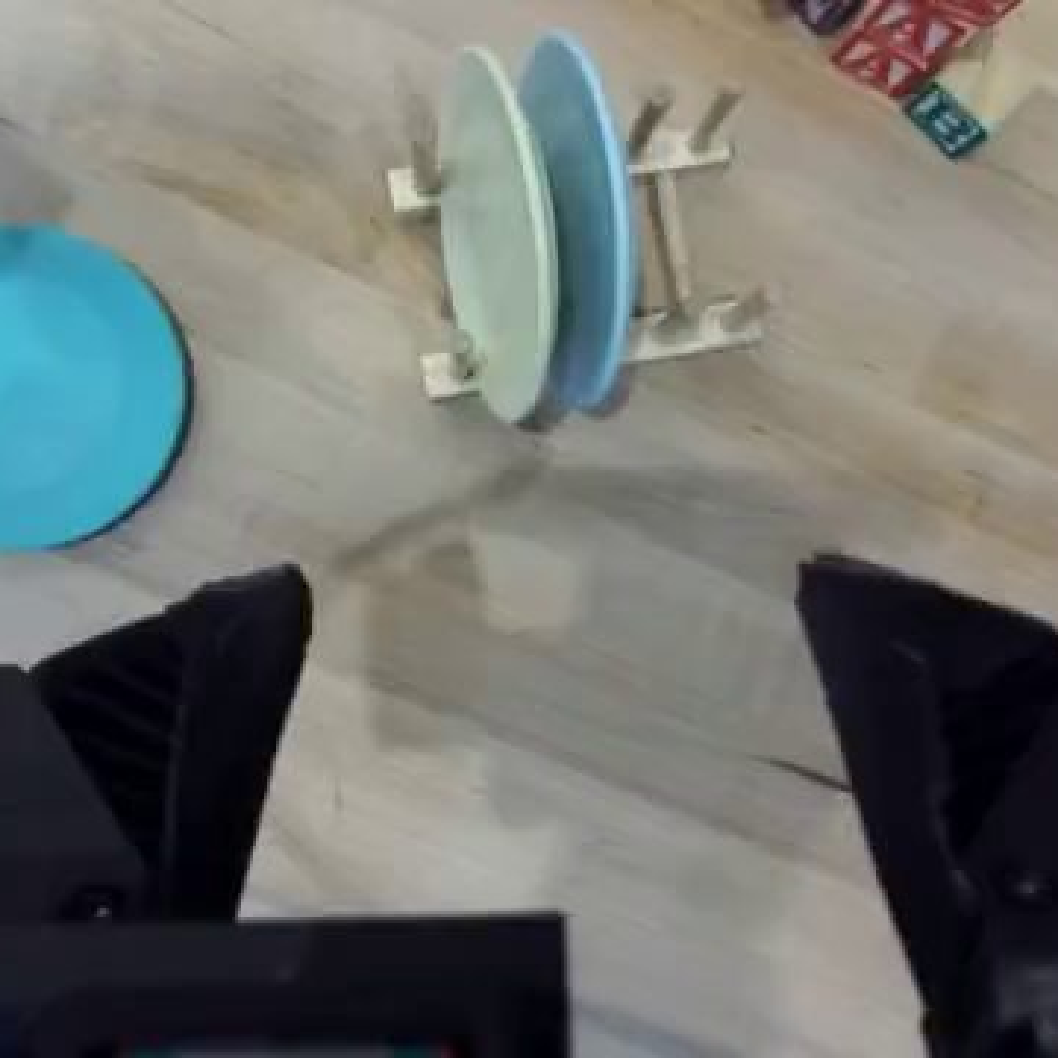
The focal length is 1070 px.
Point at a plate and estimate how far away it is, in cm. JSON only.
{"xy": [16, 383], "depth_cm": 38.0}
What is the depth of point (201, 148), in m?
0.392
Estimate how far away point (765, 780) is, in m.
0.415
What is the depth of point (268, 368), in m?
0.395
